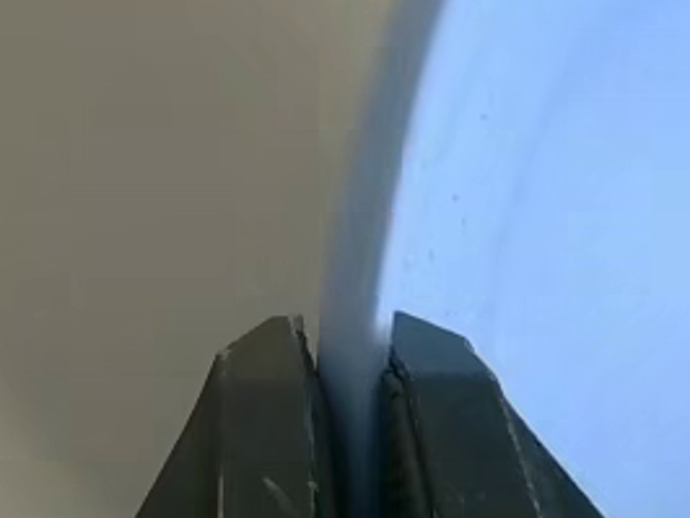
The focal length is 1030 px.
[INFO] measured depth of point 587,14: 5.1 in
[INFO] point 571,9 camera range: 5.0 in
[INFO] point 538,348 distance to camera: 4.9 in
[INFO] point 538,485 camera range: 2.9 in
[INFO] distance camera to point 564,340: 5.1 in
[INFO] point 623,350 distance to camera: 5.4 in
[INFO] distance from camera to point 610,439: 5.3 in
